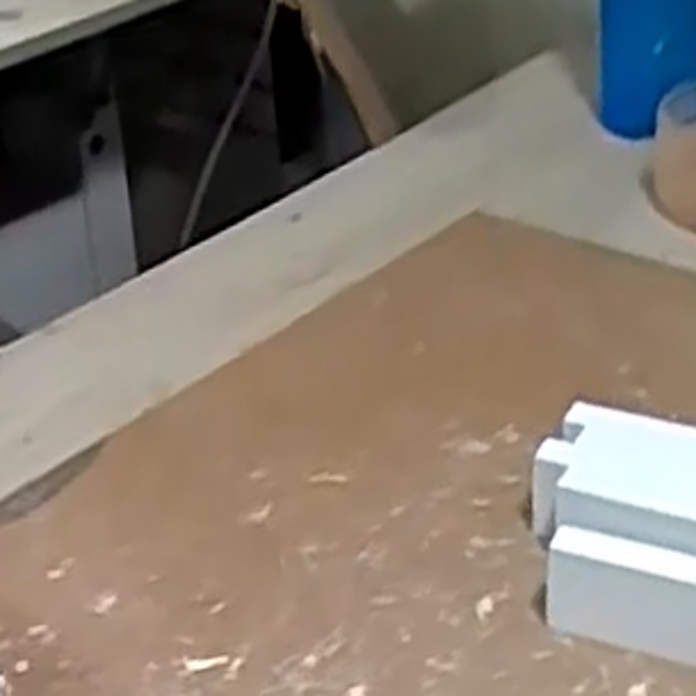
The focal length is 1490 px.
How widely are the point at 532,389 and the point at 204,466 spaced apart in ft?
0.539

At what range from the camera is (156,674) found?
583 millimetres

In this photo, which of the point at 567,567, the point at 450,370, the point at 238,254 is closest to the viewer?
the point at 567,567

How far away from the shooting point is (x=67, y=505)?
2.228ft

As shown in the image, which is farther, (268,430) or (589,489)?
(268,430)

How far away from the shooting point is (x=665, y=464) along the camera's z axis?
0.619 metres

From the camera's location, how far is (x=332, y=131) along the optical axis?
1.541 m

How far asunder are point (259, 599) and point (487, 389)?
0.178 metres

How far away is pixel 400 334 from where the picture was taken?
775 millimetres

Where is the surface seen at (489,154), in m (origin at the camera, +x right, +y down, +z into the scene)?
(0.094, -0.129, 1.001)

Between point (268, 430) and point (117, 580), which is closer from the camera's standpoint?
point (117, 580)

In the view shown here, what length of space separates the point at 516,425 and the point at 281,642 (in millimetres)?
181

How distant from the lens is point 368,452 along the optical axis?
700 mm

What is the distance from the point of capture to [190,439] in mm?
719

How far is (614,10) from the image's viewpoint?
0.954 metres

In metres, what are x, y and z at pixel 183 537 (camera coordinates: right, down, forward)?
(-0.072, 0.083, 0.653)

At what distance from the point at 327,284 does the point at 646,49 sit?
0.263 meters

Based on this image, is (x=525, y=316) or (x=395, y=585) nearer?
(x=395, y=585)

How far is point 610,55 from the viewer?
982 millimetres

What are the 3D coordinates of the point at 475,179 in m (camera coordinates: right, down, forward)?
(0.084, -0.111, 0.988)

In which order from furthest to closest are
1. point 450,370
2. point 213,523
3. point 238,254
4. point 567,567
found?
point 238,254 → point 450,370 → point 213,523 → point 567,567

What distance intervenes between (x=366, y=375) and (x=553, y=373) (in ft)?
0.301

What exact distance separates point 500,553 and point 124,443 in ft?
0.646
